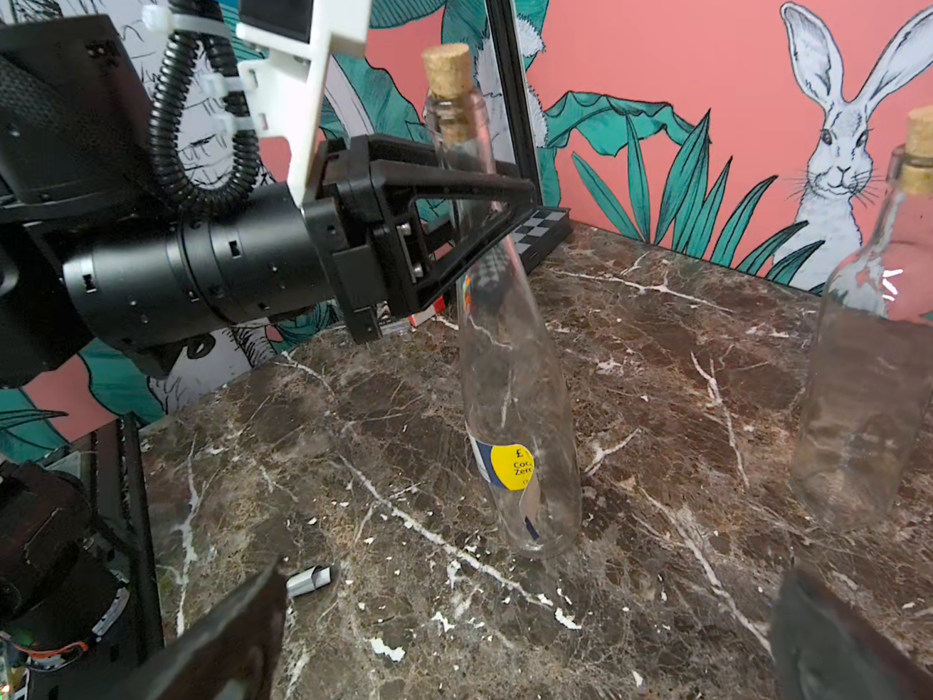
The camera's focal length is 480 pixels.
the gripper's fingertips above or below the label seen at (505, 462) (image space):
Below.
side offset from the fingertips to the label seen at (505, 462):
Left by 1.5 centimeters.
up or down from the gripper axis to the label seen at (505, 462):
Down.
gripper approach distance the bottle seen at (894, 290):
17.4 centimeters.
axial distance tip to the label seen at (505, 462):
17.5 centimeters.
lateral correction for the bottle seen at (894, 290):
Right.
